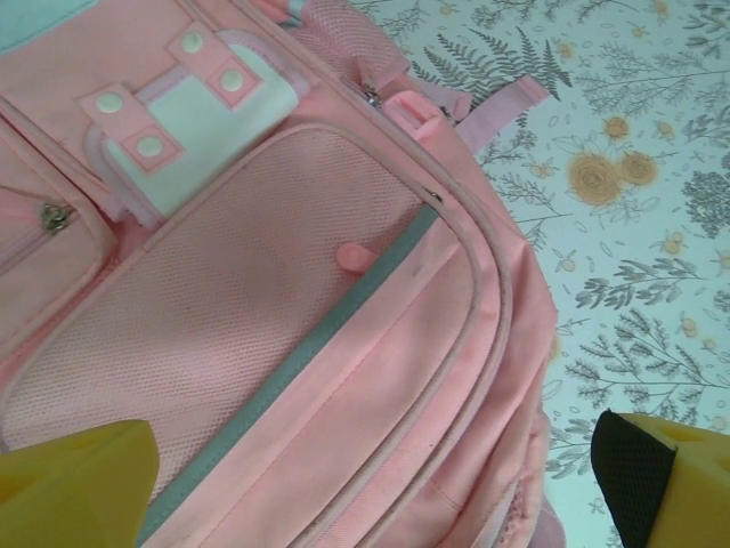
**Question:** To end up at the pink buckle at (207, 56), should the pink strap at (522, 94) be nudged left or right?
**Answer:** left

**Question:** What depth direction, closer to the camera or farther from it, takes the backpack at (265, 257) to the pink strap at (522, 94)?
**Answer:** farther

**Question:** vertically in the picture, does the backpack at (265, 257) go down or up to reach the pink strap at (522, 94)?
**Answer:** up

